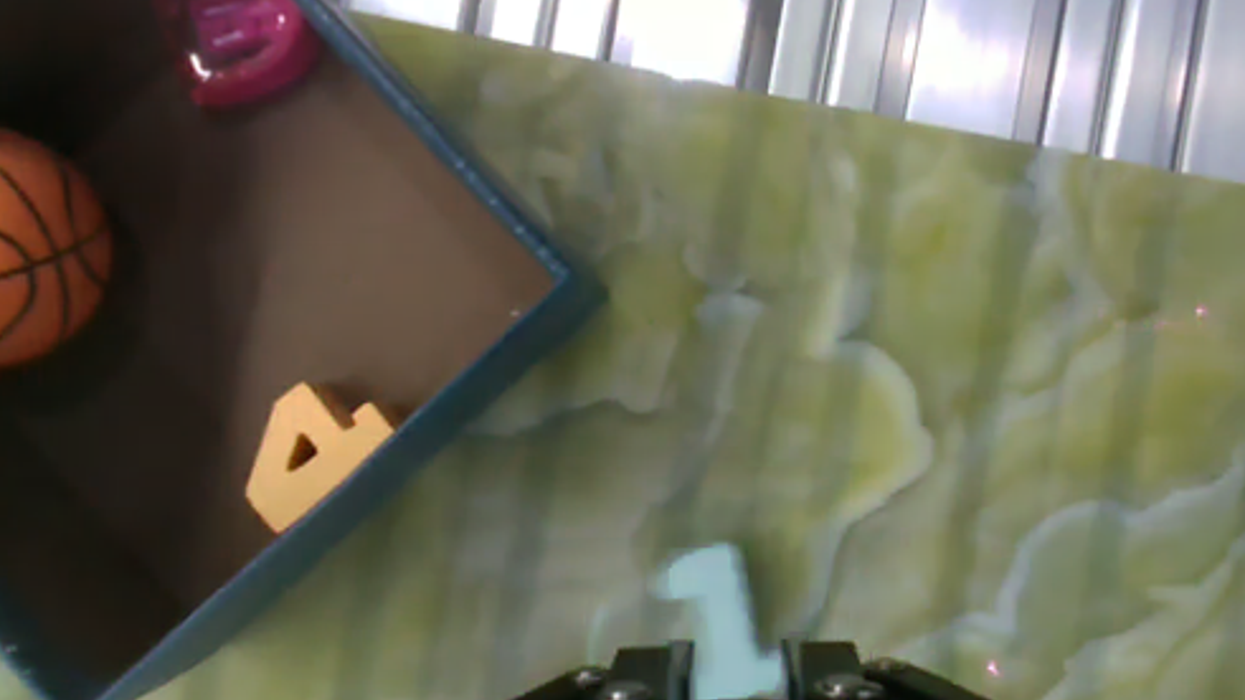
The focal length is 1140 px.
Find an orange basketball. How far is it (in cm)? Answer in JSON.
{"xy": [11, 242], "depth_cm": 26.6}
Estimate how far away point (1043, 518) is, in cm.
32.0
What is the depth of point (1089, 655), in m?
0.320
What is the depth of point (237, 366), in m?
0.315
